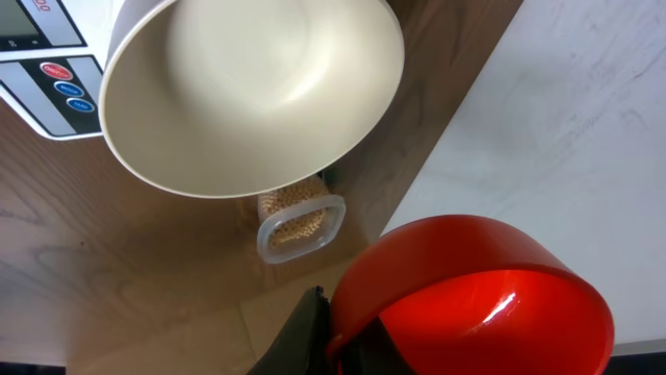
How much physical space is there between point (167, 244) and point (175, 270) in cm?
10.9

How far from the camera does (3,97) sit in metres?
0.210

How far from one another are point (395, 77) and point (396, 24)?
0.043 meters

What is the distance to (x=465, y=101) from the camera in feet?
1.612

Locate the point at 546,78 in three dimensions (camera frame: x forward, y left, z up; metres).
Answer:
(0.368, -0.232, 0.121)

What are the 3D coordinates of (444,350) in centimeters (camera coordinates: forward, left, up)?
(10.8, -3.5, -5.2)

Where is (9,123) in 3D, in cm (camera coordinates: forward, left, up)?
(24.1, 23.5, 4.7)

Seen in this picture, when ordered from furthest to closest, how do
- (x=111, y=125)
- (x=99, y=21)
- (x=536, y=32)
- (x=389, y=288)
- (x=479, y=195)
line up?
(x=479, y=195)
(x=536, y=32)
(x=99, y=21)
(x=111, y=125)
(x=389, y=288)

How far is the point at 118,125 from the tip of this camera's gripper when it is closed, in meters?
0.144

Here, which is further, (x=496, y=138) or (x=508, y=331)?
(x=496, y=138)

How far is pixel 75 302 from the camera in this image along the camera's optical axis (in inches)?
20.65

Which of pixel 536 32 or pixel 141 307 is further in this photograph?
pixel 141 307

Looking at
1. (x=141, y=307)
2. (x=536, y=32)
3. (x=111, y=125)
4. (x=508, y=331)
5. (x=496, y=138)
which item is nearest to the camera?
(x=508, y=331)

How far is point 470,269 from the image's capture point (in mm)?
67

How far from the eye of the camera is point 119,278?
0.517 m

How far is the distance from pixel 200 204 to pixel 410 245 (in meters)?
0.405

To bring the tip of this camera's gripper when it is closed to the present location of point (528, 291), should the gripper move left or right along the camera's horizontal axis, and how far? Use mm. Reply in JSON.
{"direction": "right", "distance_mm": 55}

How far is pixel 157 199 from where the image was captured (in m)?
0.389

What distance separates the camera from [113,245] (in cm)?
43.3

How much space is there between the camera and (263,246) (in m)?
0.445

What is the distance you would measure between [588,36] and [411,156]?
30.0cm

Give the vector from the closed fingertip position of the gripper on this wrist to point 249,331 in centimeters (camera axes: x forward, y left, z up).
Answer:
(72.8, 21.2, -31.7)

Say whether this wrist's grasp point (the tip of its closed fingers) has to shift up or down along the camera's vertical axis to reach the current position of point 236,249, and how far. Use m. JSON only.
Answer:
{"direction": "down", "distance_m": 0.075}

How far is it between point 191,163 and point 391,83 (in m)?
0.143

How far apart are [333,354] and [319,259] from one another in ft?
2.754

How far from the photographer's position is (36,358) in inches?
26.06

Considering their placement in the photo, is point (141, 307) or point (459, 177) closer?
point (459, 177)
